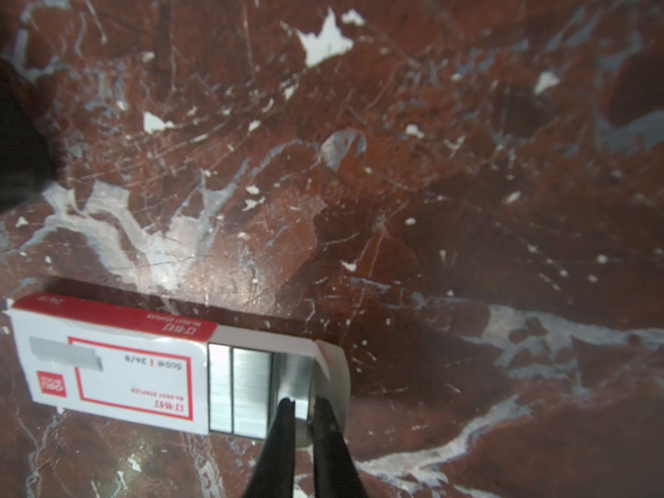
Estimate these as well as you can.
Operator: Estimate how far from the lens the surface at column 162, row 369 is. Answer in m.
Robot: 0.087 m.
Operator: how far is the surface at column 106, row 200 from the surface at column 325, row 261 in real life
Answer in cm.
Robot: 7.1 cm.
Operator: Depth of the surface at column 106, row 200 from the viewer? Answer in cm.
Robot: 8.1 cm.
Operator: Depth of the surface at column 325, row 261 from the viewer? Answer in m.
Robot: 0.086 m.
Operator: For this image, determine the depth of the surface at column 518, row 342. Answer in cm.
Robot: 9.4 cm.
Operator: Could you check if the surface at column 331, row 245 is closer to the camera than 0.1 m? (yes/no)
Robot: Yes.
